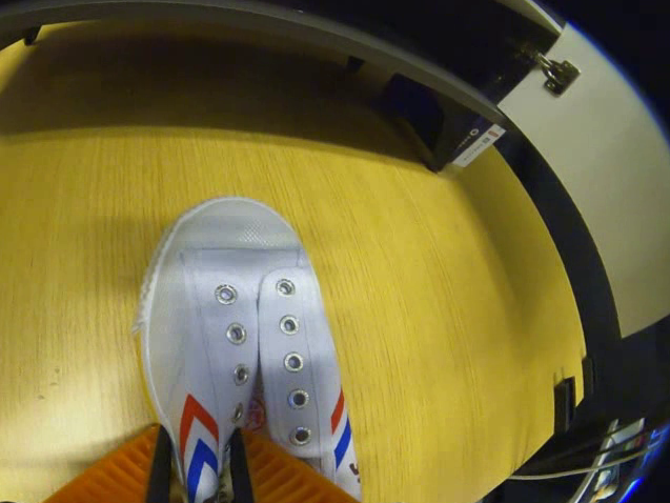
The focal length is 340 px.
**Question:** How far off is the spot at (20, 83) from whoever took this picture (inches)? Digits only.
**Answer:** 6.7

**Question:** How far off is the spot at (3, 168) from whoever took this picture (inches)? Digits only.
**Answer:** 5.2

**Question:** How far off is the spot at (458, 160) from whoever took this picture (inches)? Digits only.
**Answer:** 14.4

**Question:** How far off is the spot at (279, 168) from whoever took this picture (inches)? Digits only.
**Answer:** 9.5

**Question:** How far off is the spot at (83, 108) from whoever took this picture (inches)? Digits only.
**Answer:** 7.4

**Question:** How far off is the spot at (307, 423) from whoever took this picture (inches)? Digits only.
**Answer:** 5.2

